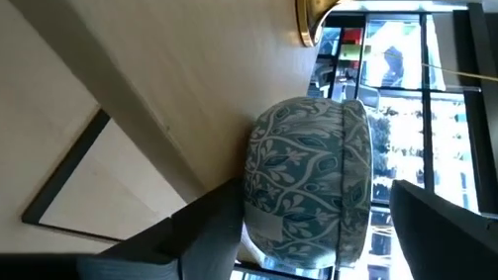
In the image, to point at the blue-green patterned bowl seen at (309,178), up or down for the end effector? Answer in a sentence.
Seen from the hand camera, aiming at the blue-green patterned bowl seen at (309,178) calls for a shift up.
